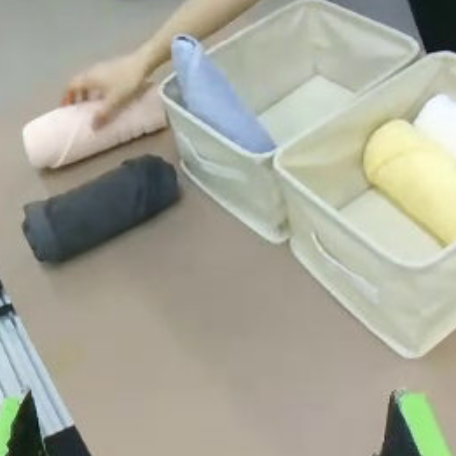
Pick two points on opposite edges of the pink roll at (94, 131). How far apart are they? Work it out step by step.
Actual span ≈ 7.3 cm
Edge pixels: (85, 104), (101, 150)
Apparent span = √((101 − 85)² + (150 − 104)²) = 49 px
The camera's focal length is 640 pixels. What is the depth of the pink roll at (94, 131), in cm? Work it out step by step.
Depth = focal length × actual span ÷ apparent span = 640 × 7.3 ÷ 49 = 95.3 cm
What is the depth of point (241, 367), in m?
0.663
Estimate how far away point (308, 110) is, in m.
0.898
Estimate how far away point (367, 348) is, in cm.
64.0
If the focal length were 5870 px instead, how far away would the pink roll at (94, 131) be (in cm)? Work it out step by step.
Depth = focal length × actual span ÷ apparent span = 5870 × 7.3 ÷ 49 = 874.5 cm
